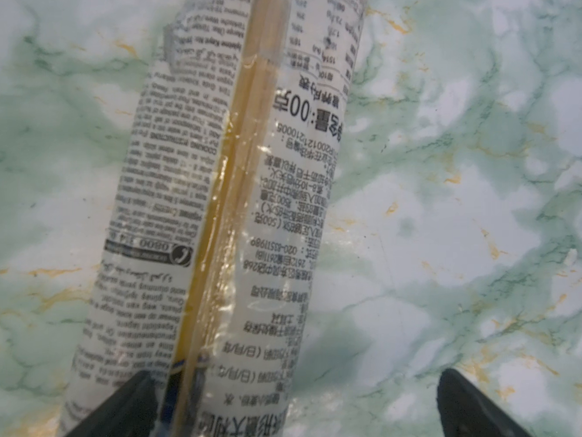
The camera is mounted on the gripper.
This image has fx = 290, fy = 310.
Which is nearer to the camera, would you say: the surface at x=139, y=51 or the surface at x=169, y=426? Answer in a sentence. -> Pretty sure it's the surface at x=169, y=426.
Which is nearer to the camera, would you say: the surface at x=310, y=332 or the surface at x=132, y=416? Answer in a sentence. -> Pretty sure it's the surface at x=132, y=416.
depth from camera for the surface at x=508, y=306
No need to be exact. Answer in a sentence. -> The surface at x=508, y=306 sits about 15 cm away.
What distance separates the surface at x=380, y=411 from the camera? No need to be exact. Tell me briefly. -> About 14 cm from the camera.
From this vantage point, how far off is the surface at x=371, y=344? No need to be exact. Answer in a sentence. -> I'd estimate 14 cm.
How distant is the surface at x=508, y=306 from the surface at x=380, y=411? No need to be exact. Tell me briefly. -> 8 cm or so.
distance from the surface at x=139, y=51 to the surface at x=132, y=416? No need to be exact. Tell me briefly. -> Roughly 13 cm in a straight line.
